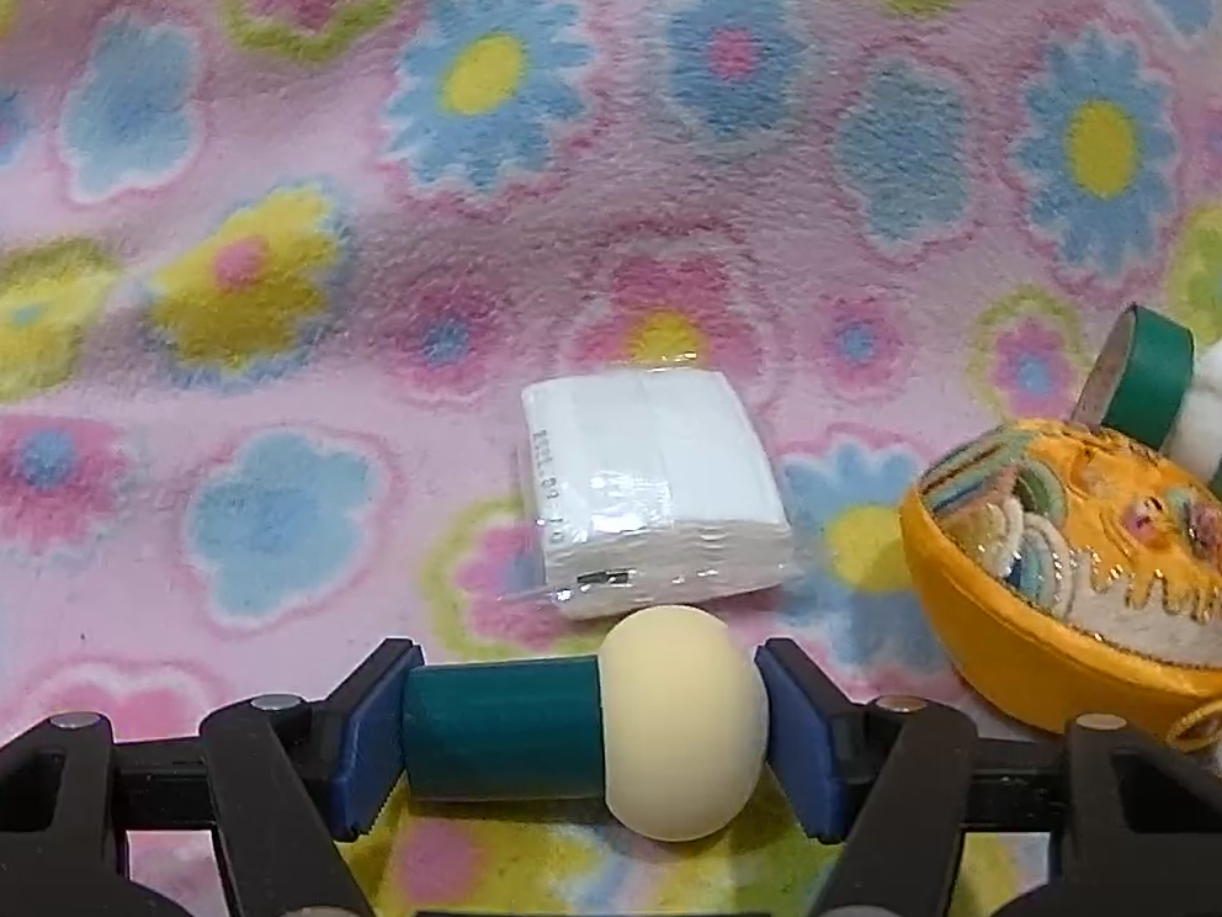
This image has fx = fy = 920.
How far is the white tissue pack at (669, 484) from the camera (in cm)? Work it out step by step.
Real span ≈ 5.0 cm
Edges: (529, 508), (771, 467)
Span in pixels = √((771 − 529)² + (508 − 467)²) = 245 px
Distance = focal length × real span / span in pixels = 920 × 5.0 / 245 = 18.8 cm
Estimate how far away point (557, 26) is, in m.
0.237
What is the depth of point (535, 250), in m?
0.238
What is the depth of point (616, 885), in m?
0.133
